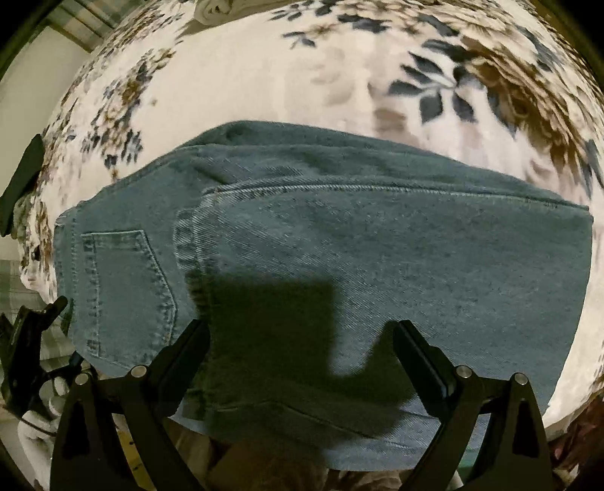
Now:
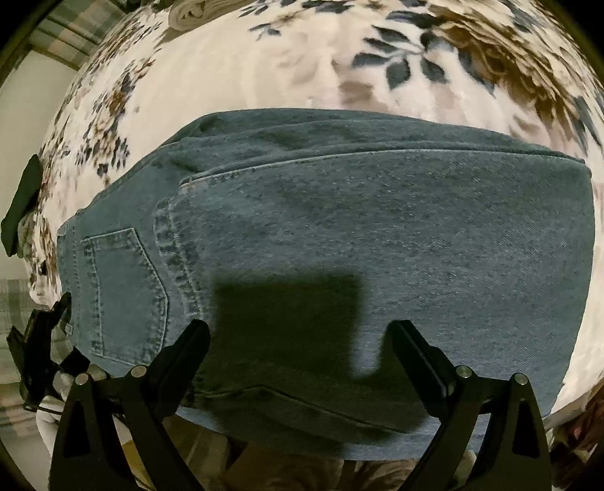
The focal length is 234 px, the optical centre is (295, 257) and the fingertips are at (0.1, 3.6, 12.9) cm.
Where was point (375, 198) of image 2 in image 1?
[405, 234]
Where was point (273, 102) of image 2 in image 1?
[305, 118]
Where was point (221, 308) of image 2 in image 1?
[235, 323]
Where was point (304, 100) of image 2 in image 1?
[337, 121]
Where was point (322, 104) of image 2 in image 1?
[355, 128]
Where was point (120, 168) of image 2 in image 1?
[131, 163]
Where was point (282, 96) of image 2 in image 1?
[315, 114]
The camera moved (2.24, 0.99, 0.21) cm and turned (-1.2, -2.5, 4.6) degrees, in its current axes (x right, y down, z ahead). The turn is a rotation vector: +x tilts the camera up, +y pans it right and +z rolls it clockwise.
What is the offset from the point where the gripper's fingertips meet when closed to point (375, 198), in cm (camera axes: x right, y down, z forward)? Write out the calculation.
Match in image 1: (405, 234)
Lens distortion: too large to triangulate
Depth: about 11.6 cm
Right of the camera: about 4.3 cm
Down from the camera: about -3.2 cm
Offset = (right, down, depth) - fingertips = (4.3, -3.2, 11.6) - (0.1, 3.6, 12.9) = (4.2, -6.8, -1.3) cm
Between the fingers? no
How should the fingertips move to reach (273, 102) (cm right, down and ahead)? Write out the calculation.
Match in image 1: (305, 118)
Lens distortion: too large to triangulate
Depth: about 14.9 cm
Right of the camera: about -1.7 cm
Down from the camera: about -11.9 cm
Offset = (right, down, depth) - fingertips = (-1.7, -11.9, 14.9) - (0.1, 3.6, 12.9) = (-1.8, -15.5, 2.0) cm
Between the fingers? no
